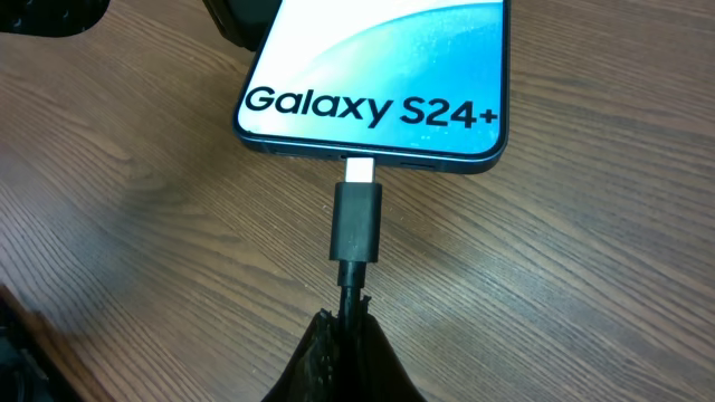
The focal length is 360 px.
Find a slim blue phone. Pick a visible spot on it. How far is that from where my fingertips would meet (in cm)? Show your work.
Where the fingertips would meet: at (353, 332), depth ≈ 9.5 cm
Slim blue phone: at (378, 78), depth ≈ 10.1 cm
Ahead = object depth − fingertip depth = 10.1 − 9.5 = 0.6 cm
Right of the fingertips ≈ 0.7 cm
Down from the fingertips ≈ -6.9 cm
Straight-line distance = √(ahead² + right² + down²) = √(0.6² + 0.7² + (-6.9)²) = 7.0 cm
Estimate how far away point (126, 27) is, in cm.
49.8
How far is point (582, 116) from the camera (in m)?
0.307
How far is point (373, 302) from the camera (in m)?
0.300
